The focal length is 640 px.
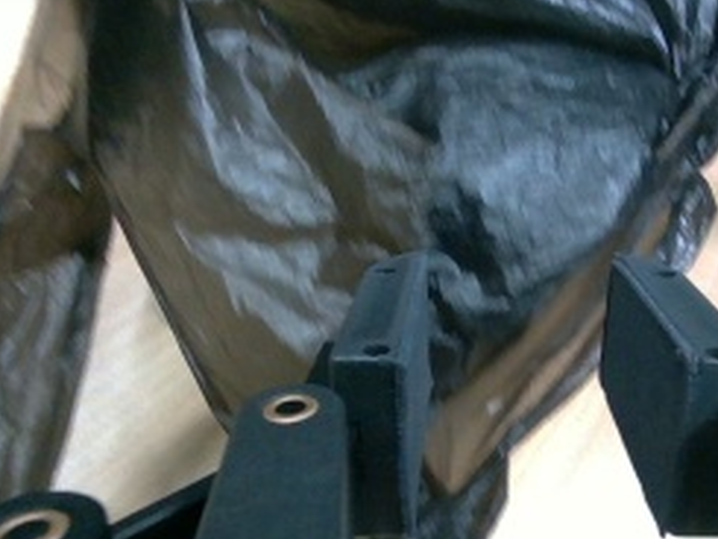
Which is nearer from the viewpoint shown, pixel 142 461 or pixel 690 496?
pixel 690 496

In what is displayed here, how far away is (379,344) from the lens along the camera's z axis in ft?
0.262

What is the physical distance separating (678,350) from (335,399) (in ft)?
0.138

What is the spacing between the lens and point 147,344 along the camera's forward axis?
255 millimetres

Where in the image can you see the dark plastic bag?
(426, 127)

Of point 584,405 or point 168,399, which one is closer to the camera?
point 168,399

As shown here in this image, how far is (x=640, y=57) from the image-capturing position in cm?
17.6

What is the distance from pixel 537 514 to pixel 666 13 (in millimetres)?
176

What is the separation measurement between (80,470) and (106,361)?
0.138 ft

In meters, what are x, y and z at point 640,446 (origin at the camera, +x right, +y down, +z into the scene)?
(0.040, 0.025, 0.085)

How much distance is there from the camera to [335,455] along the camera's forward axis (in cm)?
6.5

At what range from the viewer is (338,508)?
0.058 meters

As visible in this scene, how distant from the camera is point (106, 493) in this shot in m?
0.215

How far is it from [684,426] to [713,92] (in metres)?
0.148

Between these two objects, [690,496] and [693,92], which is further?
[693,92]

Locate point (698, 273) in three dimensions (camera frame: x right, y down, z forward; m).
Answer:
(0.193, 0.002, 0.337)

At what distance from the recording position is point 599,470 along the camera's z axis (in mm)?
244

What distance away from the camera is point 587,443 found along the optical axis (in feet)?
0.824
